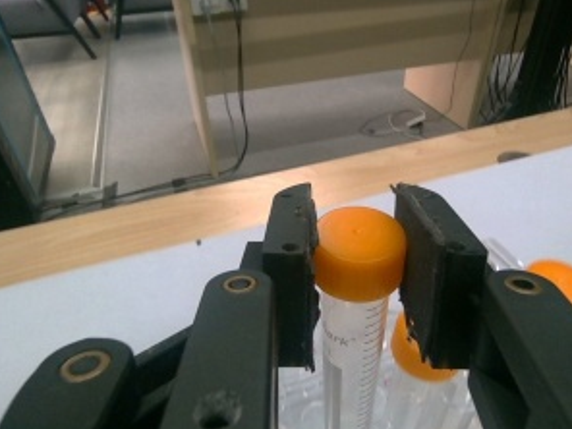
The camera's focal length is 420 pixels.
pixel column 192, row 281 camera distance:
12.0 inches
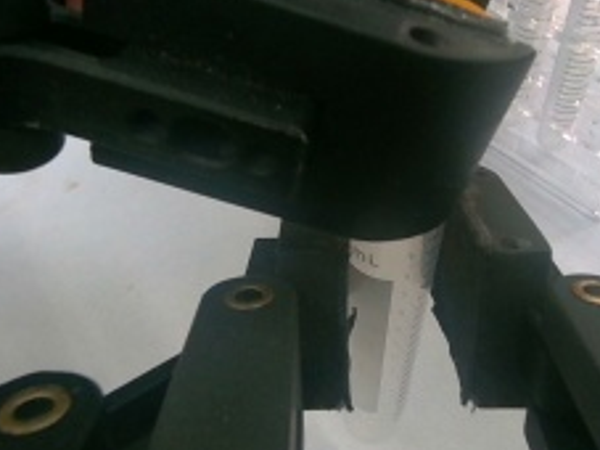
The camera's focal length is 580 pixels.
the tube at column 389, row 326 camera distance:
3.6 inches
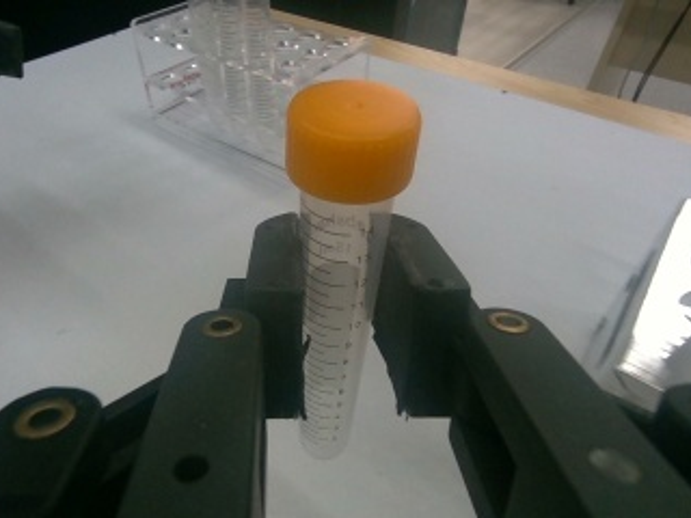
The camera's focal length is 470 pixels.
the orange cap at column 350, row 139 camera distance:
2.4 inches
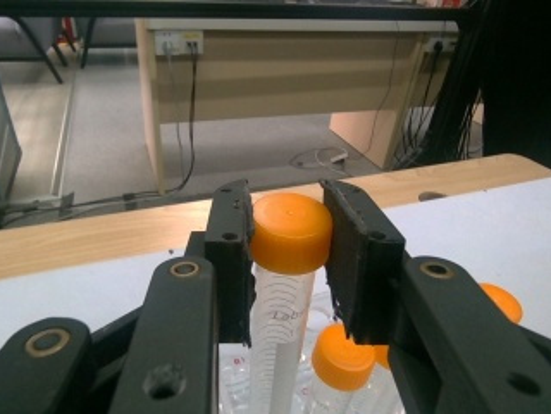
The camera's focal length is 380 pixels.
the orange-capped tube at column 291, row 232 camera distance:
3.8 inches
